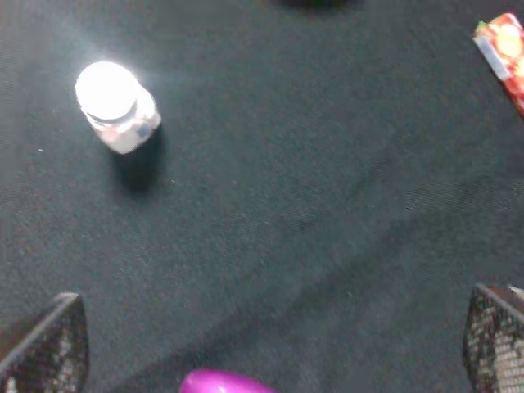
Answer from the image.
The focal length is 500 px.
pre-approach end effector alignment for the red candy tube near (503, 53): Right 7.6 inches / up 1.0 inches
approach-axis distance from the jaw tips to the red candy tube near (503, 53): 11.7 inches
